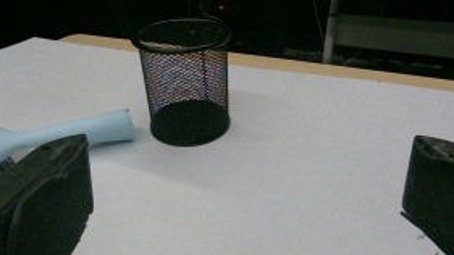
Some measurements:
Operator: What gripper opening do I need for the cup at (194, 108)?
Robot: 7.4 centimetres wide.
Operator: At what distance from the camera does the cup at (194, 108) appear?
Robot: I'd say 31.7 centimetres.
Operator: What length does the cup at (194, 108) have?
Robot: Roughly 12.7 centimetres at its longest.
